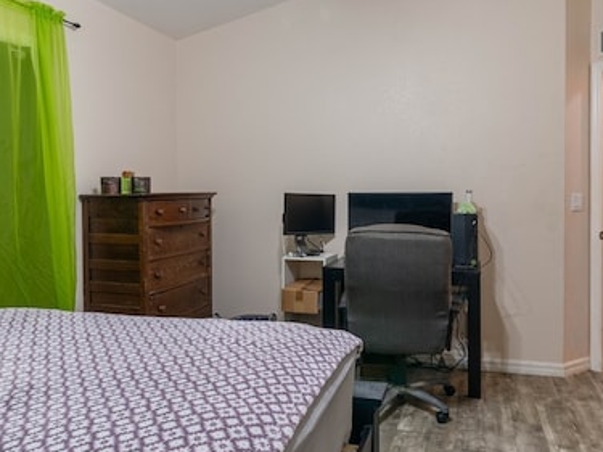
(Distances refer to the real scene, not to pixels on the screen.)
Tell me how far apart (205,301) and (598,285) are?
2695 millimetres

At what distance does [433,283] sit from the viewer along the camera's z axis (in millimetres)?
2294

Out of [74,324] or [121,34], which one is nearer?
[74,324]

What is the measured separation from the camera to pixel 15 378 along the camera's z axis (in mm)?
1242

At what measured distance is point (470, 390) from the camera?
2.73 m

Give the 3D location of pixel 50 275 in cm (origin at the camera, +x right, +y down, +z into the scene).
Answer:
(-130, 25, 261)

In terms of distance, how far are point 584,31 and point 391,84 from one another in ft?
4.36

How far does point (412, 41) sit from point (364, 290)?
189 centimetres

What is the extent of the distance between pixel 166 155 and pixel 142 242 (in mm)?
1200

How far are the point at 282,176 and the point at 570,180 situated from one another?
6.77 ft

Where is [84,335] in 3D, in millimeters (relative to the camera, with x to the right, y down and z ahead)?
(-681, 340, 1587)

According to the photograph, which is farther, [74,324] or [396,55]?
[396,55]

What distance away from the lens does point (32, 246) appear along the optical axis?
8.41ft

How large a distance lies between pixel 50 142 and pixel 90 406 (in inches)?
77.1

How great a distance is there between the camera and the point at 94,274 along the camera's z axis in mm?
2995

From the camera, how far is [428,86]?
124 inches

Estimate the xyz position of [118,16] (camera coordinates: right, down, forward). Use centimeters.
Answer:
(-124, -144, 318)

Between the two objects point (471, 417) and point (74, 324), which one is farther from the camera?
point (471, 417)

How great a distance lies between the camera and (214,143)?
384 cm

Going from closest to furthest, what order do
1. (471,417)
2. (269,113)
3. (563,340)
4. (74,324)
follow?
1. (74,324)
2. (471,417)
3. (563,340)
4. (269,113)

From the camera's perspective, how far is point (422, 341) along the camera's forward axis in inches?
93.8

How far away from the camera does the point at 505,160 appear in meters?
2.99

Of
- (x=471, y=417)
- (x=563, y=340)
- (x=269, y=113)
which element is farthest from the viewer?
(x=269, y=113)
